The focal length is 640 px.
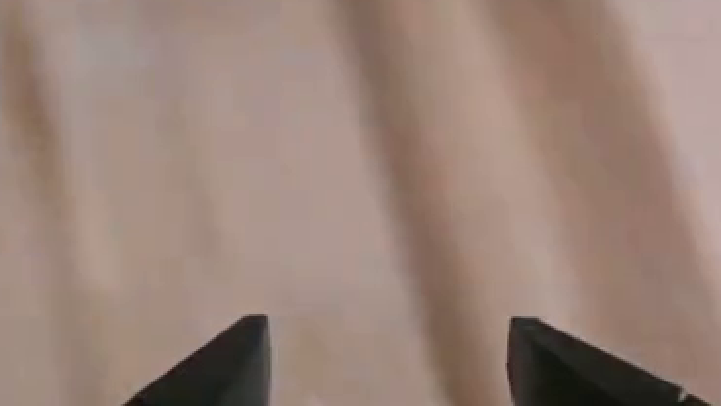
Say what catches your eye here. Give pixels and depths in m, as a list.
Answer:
- motion-smeared wooden table (484, 112): 0.198 m

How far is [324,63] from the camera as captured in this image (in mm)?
200

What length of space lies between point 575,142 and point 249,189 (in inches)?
3.93

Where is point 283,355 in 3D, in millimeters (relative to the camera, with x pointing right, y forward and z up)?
(-22, 176, -43)

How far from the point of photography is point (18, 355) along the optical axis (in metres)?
0.172

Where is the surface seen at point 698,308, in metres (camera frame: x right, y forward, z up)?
(0.098, 0.185, -0.031)

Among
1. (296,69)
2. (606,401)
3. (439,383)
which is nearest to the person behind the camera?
(606,401)

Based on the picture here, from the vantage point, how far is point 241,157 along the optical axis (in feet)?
0.625

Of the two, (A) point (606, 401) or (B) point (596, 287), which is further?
(B) point (596, 287)

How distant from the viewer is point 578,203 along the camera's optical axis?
0.630 ft

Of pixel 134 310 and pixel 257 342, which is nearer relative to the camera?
pixel 257 342

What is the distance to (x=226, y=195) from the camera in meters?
0.187

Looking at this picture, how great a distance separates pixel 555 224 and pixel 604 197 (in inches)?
0.70

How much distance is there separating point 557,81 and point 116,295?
0.486 ft

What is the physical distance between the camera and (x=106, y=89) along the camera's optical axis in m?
0.194

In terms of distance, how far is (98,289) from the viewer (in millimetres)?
178

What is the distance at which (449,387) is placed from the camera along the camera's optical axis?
0.578 ft

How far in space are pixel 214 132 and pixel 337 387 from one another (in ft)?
0.275
